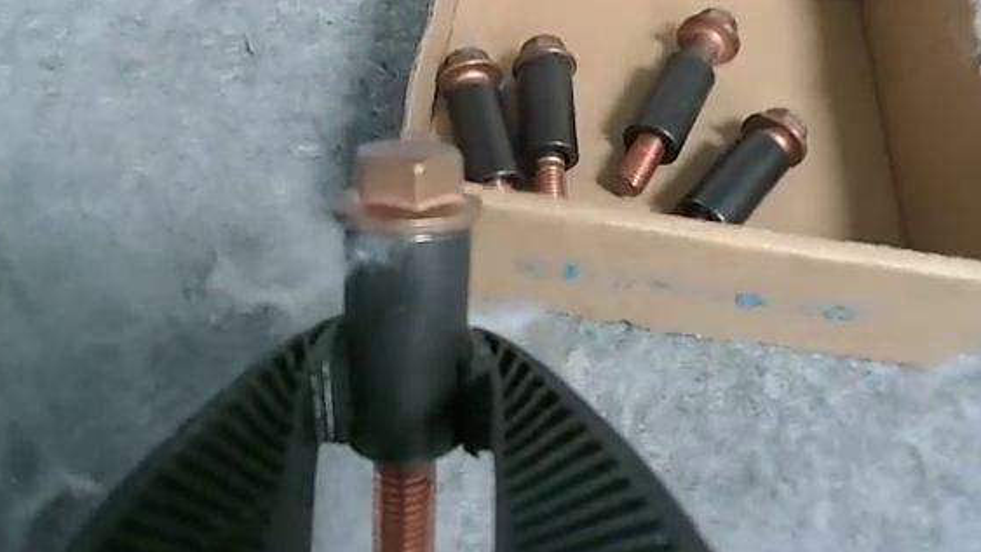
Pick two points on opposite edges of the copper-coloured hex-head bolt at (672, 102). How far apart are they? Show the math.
Physical size ≈ 1.5 cm
Opposite edges: (652, 91), (696, 116)
Apparent size = sqrt((696 - 652)^2 + (116 - 91)^2) = 51 px
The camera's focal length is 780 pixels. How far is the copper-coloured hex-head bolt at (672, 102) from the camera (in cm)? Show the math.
Distance = focal length * physical size / apparent size = 780 * 1.5 / 51 = 22.9 cm
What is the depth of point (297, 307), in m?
0.214
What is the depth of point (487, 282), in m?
0.206
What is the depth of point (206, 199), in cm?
23.2
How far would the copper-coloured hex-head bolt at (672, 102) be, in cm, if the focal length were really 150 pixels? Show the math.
Distance = focal length * physical size / apparent size = 150 * 1.5 / 51 = 4.4 cm
